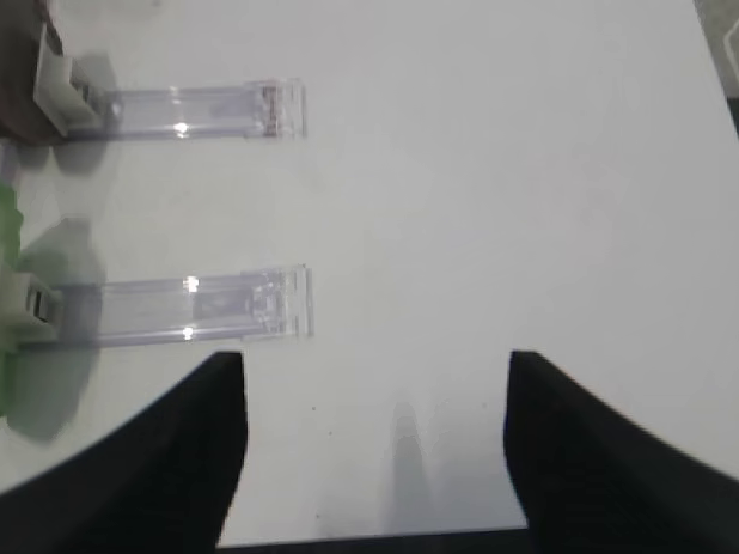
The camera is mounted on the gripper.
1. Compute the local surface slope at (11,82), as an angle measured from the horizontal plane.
Around 88°.
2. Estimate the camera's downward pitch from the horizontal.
Around 69°.
